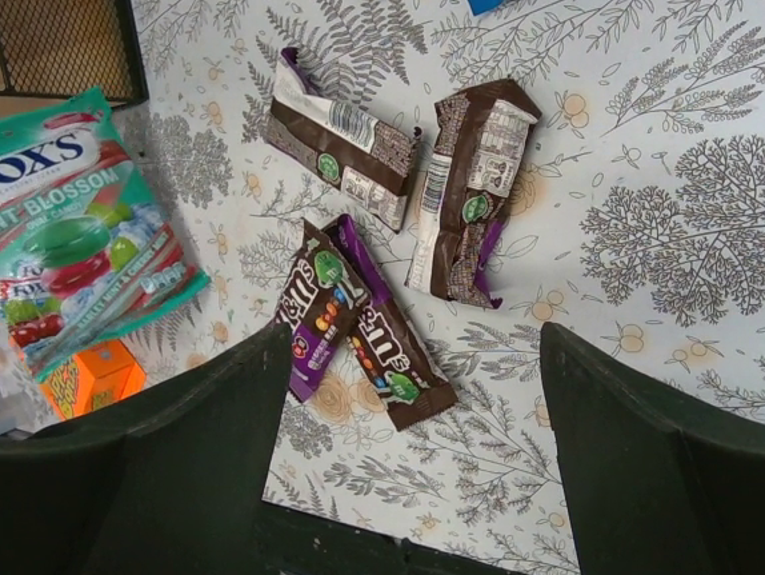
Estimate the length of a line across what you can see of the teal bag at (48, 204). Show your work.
True span ≈ 16.5 cm
Opposite edges: (0, 120), (123, 334)
Span in pixels = √((123 - 0)² + (334 - 120)²) = 247 px
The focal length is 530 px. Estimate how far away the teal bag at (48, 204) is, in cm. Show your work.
Depth = focal length × true span / span in pixels = 530 × 16.5 / 247 = 35.4 cm
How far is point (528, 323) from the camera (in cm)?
28.8
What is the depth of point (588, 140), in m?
0.250
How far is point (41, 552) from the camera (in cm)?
5.6
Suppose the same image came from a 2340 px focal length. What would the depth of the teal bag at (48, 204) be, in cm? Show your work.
Depth = focal length × true span / span in pixels = 2340 × 16.5 / 247 = 156.3 cm
